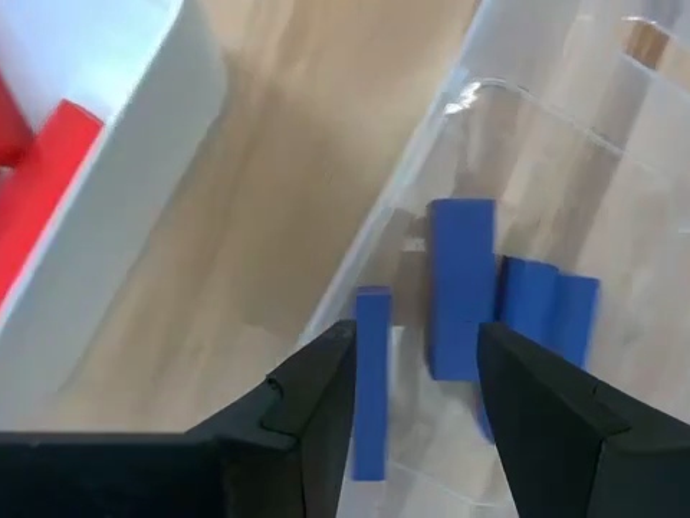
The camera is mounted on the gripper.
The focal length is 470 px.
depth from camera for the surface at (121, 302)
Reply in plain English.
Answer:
I'd say 8.3 inches.
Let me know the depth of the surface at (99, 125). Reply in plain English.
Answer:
Maybe 7.3 inches.
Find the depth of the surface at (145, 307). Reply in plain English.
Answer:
8.3 inches or so.
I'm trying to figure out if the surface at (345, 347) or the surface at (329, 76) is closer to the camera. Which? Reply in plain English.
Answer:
The surface at (345, 347) is in front.
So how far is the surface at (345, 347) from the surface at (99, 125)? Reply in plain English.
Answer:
Approximately 6.0 inches.
